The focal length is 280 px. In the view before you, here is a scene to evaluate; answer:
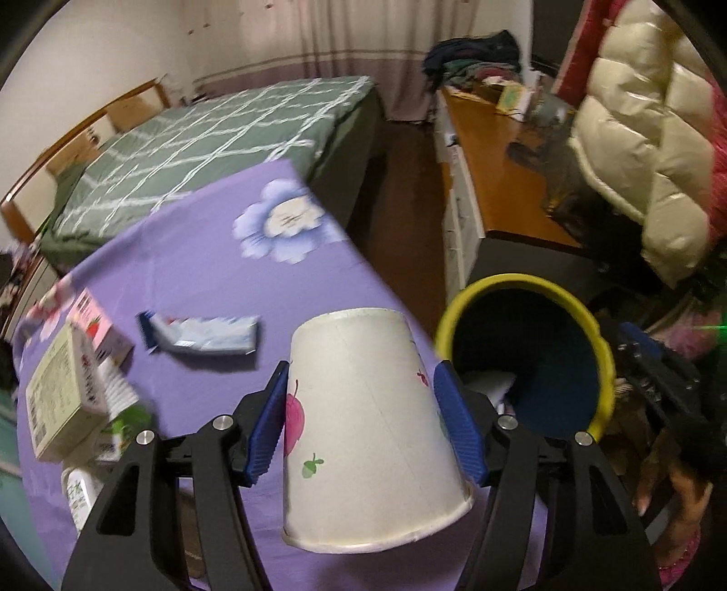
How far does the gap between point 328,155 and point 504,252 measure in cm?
63.8

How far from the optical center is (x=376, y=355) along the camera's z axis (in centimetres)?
9.8

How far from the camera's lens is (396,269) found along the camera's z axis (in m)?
1.267

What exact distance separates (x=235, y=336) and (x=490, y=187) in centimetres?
70.2

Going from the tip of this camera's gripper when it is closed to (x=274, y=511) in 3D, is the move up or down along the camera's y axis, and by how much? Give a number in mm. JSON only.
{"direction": "down", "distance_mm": 107}

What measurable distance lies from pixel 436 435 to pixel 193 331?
0.210m

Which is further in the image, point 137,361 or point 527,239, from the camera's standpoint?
point 527,239

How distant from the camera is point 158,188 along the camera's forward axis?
75.3 cm

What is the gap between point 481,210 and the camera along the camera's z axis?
0.588 metres

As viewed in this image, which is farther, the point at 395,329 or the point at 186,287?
the point at 186,287

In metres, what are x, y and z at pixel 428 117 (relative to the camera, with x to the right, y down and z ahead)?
(0.649, -1.733, 2.195)

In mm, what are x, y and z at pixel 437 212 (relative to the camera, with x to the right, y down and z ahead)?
(444, -496, 1511)

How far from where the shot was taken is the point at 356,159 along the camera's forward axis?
3.810 feet

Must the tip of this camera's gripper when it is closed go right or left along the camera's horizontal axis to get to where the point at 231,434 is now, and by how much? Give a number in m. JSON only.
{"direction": "left", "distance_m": 0.037}

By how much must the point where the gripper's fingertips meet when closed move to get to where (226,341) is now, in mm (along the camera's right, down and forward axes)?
(-106, -1, 73)

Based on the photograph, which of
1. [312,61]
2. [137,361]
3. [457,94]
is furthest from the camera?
[312,61]

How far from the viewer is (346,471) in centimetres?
6.9

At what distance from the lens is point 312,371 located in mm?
97

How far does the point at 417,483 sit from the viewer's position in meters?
0.065

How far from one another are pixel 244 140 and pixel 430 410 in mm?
1137

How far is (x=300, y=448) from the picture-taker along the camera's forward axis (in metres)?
0.079

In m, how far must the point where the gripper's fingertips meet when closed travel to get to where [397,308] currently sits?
0.106

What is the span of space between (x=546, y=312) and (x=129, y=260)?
56.5 cm

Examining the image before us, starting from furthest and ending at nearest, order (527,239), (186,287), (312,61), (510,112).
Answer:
(312,61)
(510,112)
(527,239)
(186,287)

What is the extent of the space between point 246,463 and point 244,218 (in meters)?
0.299

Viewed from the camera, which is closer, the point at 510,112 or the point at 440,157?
the point at 510,112

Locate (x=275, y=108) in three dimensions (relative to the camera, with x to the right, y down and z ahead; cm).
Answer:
(-43.3, -96.7, 113.2)
